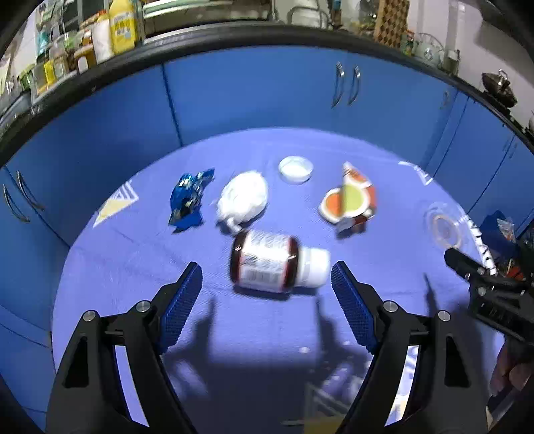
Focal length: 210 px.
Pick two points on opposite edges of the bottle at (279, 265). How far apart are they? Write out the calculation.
Real size ≈ 4.2 cm
Opposite edges: (275, 293), (284, 235)
Size in pixels = √((284 - 275)² + (293 - 235)²) = 59 px
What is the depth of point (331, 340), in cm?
13.3
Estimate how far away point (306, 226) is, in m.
0.20
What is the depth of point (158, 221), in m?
0.21
